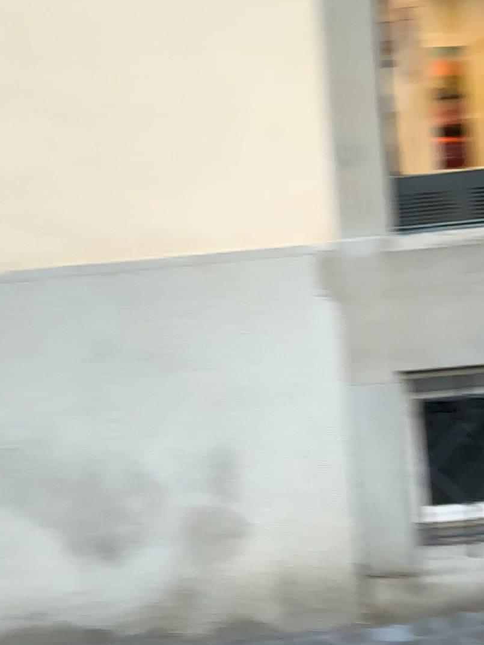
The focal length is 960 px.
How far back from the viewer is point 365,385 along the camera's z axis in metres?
2.91

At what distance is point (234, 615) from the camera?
119 inches

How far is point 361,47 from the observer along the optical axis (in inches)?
110

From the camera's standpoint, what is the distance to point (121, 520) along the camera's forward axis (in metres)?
2.99

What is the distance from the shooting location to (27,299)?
2.91 meters

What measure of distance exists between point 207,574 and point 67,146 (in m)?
1.37

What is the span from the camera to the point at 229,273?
2.89 m

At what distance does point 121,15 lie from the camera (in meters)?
2.80

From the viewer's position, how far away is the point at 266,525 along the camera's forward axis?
297 cm

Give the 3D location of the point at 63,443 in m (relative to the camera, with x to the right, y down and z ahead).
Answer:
(-0.55, 0.37, 2.96)

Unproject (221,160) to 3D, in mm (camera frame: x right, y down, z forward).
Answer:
(-62, -483, 2846)

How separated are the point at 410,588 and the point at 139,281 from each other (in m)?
1.24

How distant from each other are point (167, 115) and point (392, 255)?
788mm

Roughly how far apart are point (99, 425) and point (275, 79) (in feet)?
3.85

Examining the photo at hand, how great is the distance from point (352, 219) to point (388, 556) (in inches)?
40.6

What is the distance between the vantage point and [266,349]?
9.54 ft

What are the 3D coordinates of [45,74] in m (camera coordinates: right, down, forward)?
(-0.59, -0.74, 2.83)
